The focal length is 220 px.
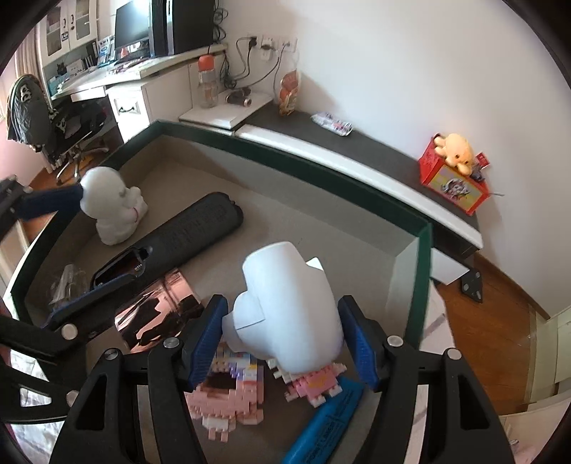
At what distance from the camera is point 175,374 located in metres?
0.059

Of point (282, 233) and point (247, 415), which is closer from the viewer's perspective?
point (247, 415)

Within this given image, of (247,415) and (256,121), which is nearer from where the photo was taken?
(247,415)

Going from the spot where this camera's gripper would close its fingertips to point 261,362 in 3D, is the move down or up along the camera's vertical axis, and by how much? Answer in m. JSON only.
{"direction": "down", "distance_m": 0.031}

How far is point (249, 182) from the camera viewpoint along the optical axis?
0.653 ft

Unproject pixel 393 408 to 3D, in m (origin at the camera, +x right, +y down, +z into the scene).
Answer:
(0.031, 0.045, 0.042)

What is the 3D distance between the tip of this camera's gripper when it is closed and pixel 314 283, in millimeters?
45

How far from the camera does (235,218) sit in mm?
175

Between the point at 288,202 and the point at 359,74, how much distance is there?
3.020 feet

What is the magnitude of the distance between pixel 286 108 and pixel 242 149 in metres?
0.899

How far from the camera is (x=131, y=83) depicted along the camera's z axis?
52.6cm

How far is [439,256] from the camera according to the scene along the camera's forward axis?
0.799 metres

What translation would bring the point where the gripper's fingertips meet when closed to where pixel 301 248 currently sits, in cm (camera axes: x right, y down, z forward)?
(1.6, -3.3, 5.1)

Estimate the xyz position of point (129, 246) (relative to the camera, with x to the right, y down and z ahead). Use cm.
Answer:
(-13.4, 0.2, 16.2)

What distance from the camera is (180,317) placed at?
104 mm

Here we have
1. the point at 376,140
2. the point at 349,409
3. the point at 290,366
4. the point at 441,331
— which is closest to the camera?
the point at 290,366

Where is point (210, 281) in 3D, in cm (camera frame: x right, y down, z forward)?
(-5.3, 2.7, 15.7)

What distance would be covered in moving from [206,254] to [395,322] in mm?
150

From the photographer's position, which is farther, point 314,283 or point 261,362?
point 261,362

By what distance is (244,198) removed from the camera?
0.659 feet

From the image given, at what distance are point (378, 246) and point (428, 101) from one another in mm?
946

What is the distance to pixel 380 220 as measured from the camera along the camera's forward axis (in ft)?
0.537

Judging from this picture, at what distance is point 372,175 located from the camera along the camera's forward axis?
741mm

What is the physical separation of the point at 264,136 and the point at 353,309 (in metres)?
0.830

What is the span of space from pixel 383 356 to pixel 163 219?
7.64 inches

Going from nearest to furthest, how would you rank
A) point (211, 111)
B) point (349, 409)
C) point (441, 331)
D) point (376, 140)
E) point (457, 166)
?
point (349, 409), point (441, 331), point (457, 166), point (211, 111), point (376, 140)

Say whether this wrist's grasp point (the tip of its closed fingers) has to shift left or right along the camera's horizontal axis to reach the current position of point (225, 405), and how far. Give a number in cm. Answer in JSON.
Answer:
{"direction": "left", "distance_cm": 3.2}
